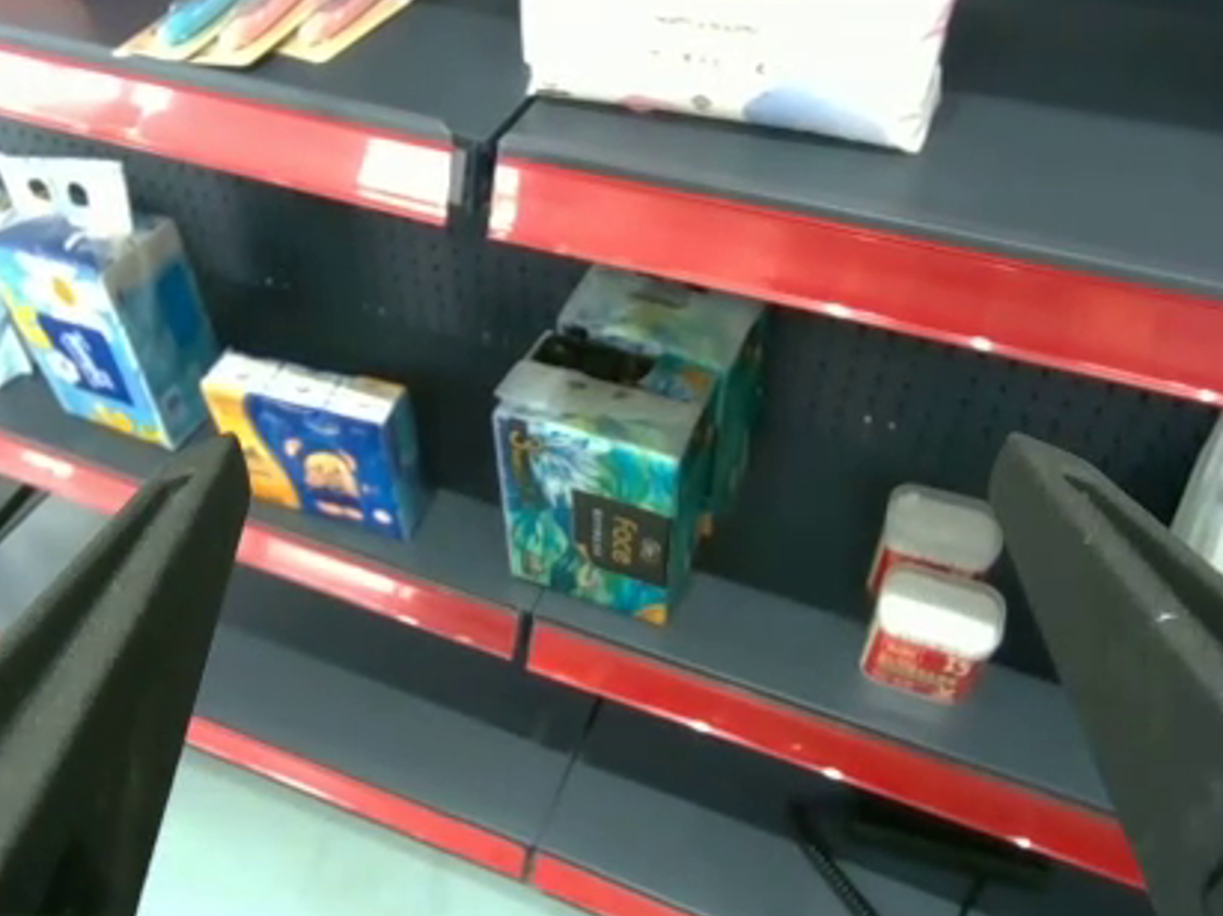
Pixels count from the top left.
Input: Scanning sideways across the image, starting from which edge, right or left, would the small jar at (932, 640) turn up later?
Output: Left
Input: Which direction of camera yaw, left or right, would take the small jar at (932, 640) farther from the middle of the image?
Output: Left
